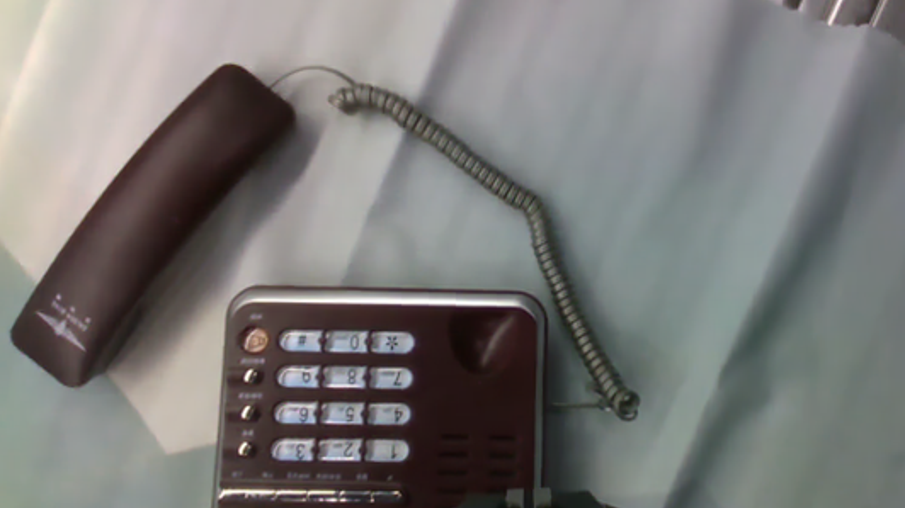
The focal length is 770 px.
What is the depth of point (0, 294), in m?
0.42
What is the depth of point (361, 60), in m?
0.41
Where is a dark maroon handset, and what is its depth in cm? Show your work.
Location: (233, 118)
Edges: (38, 363), (257, 81)
Apparent size = √((257 - 38)² + (363 - 81)²) = 357 px
Actual size ≈ 18.4 cm
Distance = focal length × actual size / apparent size = 770 × 18.4 / 357 = 39.7 cm
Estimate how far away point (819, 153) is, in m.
0.41
